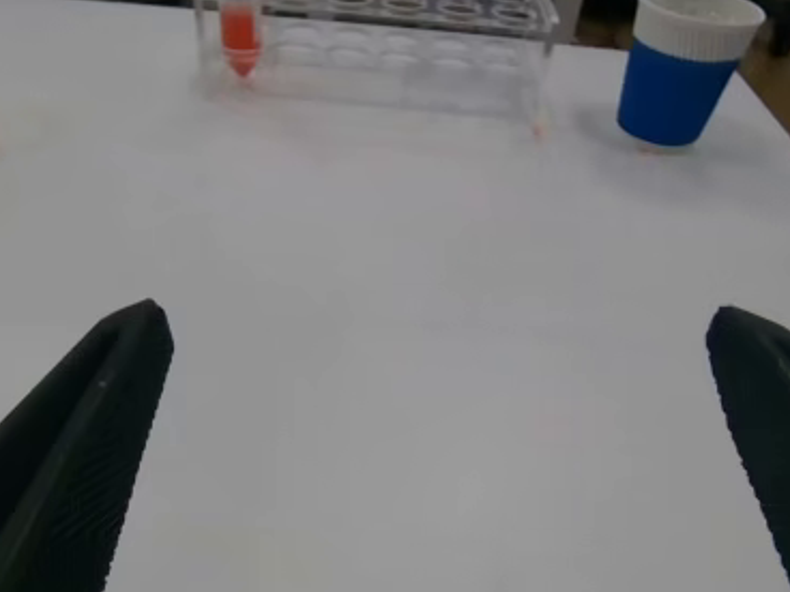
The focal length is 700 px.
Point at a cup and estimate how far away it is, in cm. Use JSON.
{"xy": [696, 26], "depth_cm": 42.0}
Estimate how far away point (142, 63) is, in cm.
52.6
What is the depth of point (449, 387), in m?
0.309
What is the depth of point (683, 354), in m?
0.337
